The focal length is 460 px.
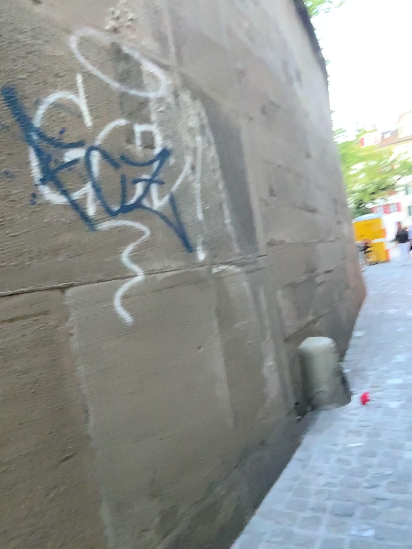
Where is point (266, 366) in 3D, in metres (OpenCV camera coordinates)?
(0.34, 0.54, 2.54)

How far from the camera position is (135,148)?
179cm

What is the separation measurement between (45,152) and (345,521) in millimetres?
1863

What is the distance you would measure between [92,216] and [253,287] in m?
1.24

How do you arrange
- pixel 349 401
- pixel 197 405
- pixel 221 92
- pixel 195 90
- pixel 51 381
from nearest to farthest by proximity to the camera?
pixel 51 381
pixel 197 405
pixel 195 90
pixel 221 92
pixel 349 401

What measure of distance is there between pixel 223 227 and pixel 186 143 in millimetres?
446

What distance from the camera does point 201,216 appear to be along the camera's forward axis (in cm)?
210

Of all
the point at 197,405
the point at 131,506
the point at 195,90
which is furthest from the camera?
the point at 195,90

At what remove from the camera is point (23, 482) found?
1.15 metres

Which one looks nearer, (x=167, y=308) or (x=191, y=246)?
(x=167, y=308)

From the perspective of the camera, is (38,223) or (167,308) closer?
(38,223)

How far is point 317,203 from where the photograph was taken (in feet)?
13.2

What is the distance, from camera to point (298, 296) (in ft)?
11.5

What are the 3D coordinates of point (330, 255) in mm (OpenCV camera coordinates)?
(1128, -120, 4117)

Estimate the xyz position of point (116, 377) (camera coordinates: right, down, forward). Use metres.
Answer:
(-0.29, 0.36, 1.51)

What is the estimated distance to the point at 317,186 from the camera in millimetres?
4148

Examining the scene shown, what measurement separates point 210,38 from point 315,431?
2.32 meters

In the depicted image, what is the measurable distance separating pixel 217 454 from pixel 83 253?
1097mm

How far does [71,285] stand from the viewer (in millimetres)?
1379

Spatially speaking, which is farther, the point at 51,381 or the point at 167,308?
the point at 167,308

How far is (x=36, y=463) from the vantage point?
3.86 ft

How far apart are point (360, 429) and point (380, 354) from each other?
5.18 ft

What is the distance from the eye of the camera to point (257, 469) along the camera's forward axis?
7.38 ft
